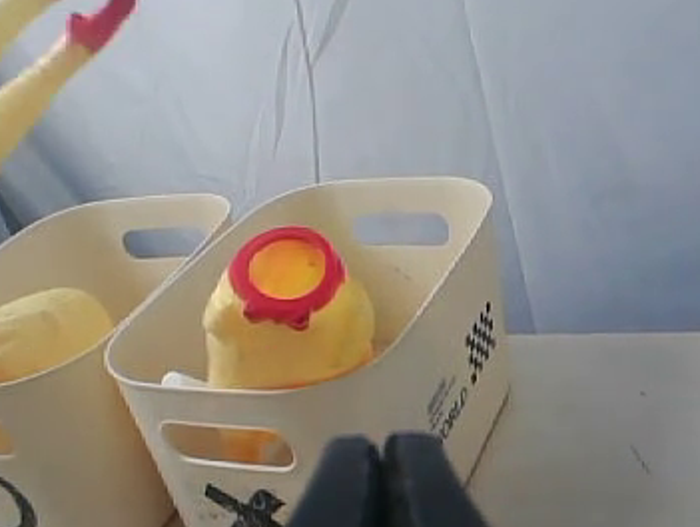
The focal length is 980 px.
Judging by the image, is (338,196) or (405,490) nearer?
(405,490)

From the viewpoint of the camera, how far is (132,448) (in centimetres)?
58.1

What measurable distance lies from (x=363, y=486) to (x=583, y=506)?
19.09 inches

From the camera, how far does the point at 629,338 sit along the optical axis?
0.691 m

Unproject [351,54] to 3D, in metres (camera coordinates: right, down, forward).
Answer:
(0.002, -0.171, 0.802)

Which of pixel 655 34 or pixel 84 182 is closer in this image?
pixel 655 34

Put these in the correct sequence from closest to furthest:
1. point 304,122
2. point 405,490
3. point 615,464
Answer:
point 405,490, point 615,464, point 304,122

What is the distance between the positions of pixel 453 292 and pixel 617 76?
27.8cm

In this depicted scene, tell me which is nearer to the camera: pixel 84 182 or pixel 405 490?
pixel 405 490

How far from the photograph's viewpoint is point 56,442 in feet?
1.819

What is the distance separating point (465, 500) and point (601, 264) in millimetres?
745

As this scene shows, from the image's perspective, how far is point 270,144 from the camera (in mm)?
887

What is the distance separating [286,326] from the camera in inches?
16.78

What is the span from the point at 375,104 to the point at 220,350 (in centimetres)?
40.5

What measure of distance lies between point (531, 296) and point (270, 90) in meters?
0.291

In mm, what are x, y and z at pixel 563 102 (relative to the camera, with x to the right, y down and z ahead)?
(165, -124, 753)

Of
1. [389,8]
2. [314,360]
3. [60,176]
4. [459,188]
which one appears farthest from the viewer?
[60,176]

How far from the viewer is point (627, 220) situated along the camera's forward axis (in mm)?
784

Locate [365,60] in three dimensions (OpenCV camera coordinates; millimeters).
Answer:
(13, -166, 800)

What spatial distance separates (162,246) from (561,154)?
32.6 centimetres

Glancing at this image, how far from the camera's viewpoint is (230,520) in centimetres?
53.5

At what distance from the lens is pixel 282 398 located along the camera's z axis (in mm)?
460

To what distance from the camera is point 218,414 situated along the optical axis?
484 mm
